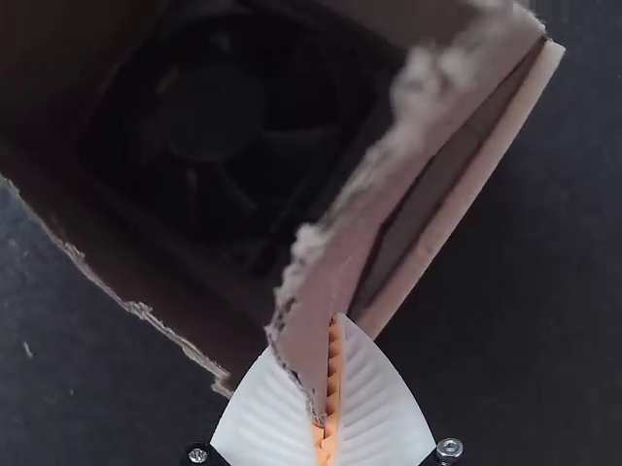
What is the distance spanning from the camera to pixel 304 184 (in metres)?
0.21

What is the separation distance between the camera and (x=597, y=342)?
0.645 ft

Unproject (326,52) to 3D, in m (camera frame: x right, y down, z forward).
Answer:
(0.003, -0.080, 0.212)

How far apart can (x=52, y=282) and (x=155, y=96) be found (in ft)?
0.32

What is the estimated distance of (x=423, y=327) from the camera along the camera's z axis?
8.07 inches

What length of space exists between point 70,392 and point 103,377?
0.02 metres

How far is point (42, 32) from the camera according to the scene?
172mm

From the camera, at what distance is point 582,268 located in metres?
0.20

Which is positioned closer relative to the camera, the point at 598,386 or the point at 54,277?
the point at 598,386

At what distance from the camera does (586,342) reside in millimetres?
197

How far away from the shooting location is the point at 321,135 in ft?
0.69

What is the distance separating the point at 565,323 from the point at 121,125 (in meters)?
0.21

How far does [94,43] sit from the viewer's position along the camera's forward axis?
20.4 cm

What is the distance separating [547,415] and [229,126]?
0.591ft

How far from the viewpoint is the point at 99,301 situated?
0.22 meters

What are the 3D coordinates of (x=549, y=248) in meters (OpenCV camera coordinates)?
(0.096, 0.001, 0.204)

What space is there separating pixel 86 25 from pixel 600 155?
0.764ft

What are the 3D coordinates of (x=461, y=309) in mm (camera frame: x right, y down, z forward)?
(56, 26, 205)

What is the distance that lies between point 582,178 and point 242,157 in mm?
146
